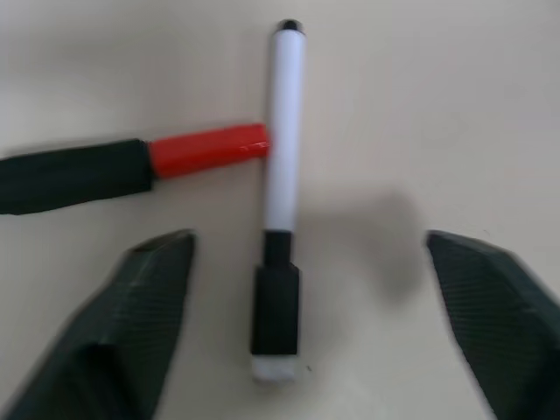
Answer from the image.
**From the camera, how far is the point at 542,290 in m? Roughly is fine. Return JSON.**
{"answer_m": 0.06}

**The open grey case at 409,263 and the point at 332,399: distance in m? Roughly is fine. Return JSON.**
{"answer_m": null}

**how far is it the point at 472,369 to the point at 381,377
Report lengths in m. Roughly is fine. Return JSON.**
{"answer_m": 0.03}

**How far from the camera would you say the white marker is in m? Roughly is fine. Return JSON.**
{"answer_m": 0.11}

